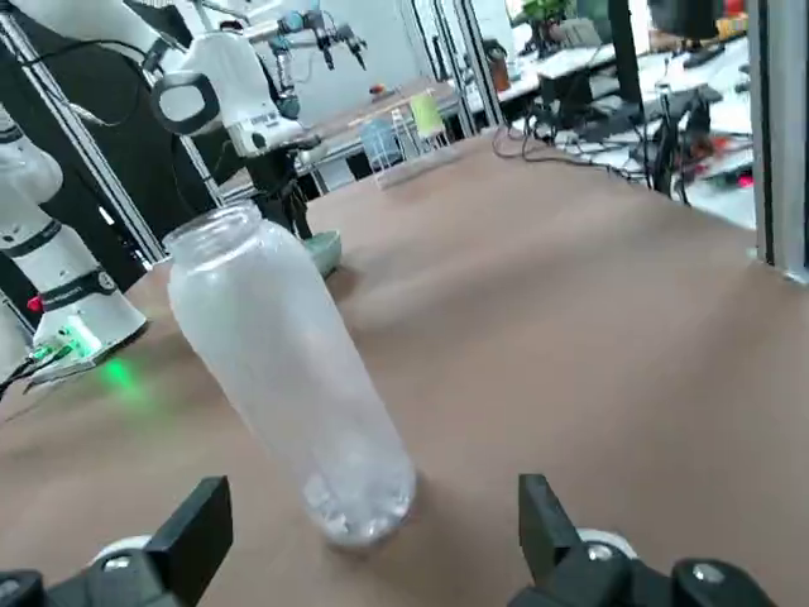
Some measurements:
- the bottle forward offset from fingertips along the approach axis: 0.130 meters
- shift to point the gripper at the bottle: 0.055 meters left, then 0.004 meters up
